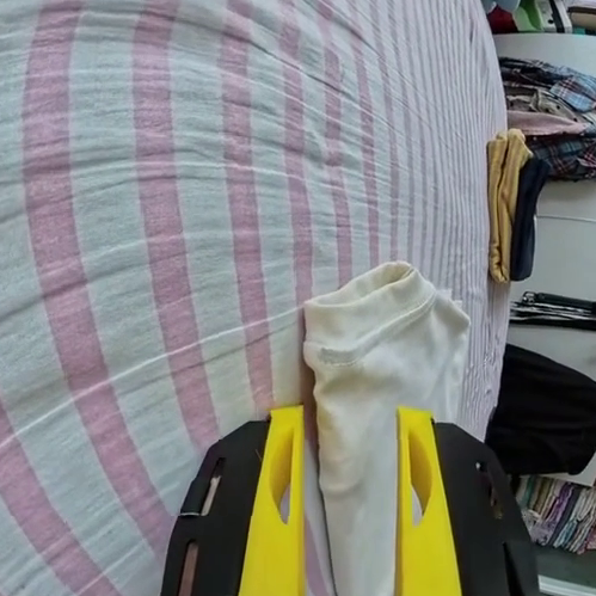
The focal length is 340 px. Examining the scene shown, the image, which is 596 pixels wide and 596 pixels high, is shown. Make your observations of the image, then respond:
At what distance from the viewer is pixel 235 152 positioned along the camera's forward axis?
12.0 centimetres

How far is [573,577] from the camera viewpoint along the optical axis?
93.6cm

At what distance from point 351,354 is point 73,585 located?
14.1 centimetres

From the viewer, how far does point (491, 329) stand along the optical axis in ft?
2.061

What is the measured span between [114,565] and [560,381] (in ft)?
4.986

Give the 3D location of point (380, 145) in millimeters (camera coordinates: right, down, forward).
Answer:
(47, -98, 202)

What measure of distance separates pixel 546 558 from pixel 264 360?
2300 millimetres

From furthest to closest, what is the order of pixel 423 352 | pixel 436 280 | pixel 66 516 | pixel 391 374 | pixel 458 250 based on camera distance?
pixel 458 250, pixel 436 280, pixel 423 352, pixel 391 374, pixel 66 516

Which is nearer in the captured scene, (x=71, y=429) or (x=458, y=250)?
(x=71, y=429)

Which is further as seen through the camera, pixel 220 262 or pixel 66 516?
pixel 220 262

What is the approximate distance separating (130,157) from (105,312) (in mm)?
45

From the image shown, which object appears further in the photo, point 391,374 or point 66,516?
point 391,374

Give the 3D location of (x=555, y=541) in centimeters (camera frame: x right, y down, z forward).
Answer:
(157.6, 135.1, 124.4)

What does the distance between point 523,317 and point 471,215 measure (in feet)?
3.463

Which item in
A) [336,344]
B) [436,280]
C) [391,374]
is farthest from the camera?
[436,280]

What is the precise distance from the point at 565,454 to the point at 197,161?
1.670m

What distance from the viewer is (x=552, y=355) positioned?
3.873 feet

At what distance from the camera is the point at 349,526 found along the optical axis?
6.23 inches

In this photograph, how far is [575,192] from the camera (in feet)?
3.388

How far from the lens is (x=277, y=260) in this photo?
0.455 ft

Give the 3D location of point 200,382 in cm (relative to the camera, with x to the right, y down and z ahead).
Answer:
(-3.4, 2.7, 11.1)

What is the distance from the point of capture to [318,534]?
155 millimetres

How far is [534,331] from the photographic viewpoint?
1.225 meters
